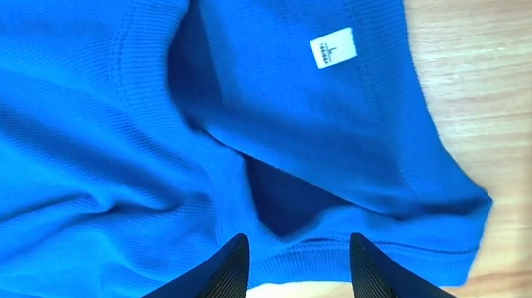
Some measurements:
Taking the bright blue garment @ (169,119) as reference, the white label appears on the right side in the photo.
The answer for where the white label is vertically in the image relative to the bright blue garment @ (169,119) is up.
